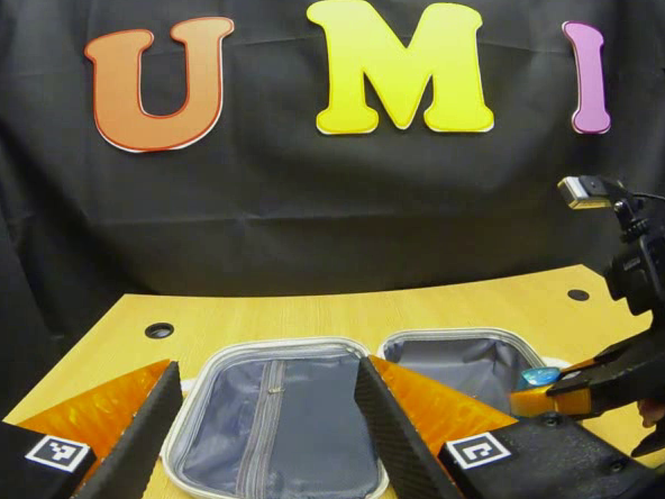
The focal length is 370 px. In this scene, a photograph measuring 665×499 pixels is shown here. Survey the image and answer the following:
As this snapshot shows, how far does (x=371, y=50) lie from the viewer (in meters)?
0.535

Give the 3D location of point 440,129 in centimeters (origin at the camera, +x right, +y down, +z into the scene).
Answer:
(20.5, -24.0, 59.8)

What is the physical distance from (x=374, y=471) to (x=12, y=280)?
0.737 meters

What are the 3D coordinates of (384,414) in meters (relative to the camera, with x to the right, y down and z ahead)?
(0.020, 0.066, 0.113)

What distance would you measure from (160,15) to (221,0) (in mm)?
124

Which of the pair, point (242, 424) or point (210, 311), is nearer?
point (242, 424)

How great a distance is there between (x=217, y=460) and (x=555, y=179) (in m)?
0.802

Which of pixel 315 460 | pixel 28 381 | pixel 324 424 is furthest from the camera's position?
pixel 28 381

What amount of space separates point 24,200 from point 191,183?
38.6 centimetres

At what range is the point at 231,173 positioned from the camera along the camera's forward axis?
0.597m

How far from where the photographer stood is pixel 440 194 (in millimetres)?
643

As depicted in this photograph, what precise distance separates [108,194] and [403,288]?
625 millimetres

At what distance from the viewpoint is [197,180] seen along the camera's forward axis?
593mm

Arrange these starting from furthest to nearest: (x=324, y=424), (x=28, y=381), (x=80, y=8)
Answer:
(x=28, y=381)
(x=80, y=8)
(x=324, y=424)

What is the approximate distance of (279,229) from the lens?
64.3cm

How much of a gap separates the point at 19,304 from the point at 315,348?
0.616 m

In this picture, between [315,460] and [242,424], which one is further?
[242,424]

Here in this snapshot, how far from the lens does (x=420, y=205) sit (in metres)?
0.646

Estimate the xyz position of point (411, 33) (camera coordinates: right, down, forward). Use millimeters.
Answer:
(163, -435, 527)

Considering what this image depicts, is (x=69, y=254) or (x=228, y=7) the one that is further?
(x=69, y=254)

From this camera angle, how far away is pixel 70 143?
1.711ft

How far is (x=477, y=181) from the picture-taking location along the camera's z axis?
0.640 meters

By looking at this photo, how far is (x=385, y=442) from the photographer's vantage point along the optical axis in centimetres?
10.7
